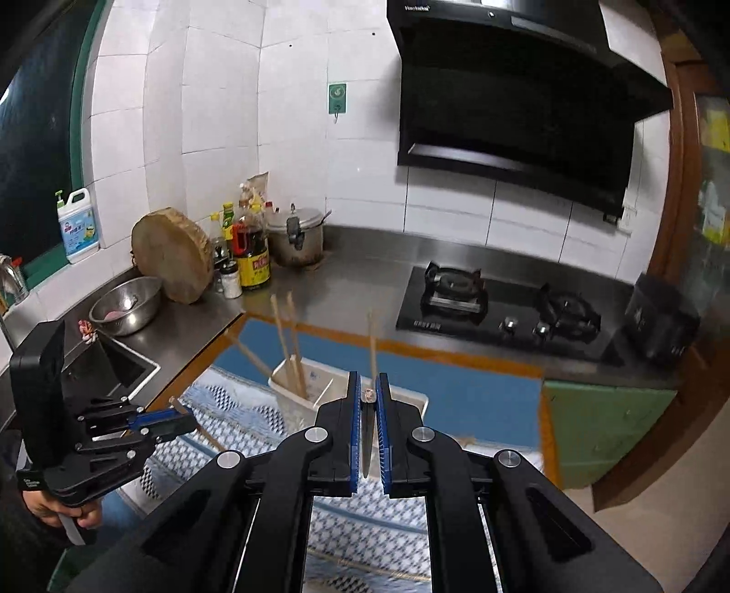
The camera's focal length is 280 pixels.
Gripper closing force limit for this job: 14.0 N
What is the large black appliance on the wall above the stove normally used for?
Drawing away cooking smoke and steam
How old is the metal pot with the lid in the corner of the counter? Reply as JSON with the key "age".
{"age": "can't tell from the photo"}
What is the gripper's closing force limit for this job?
The gripper's closing force limit is 14.0 N.
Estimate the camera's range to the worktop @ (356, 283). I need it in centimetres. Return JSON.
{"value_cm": 93.2}
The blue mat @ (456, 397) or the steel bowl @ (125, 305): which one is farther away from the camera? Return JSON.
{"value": "steel bowl"}
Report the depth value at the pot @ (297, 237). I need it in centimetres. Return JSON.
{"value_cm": 83.9}
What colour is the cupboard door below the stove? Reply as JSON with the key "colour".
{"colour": "green"}
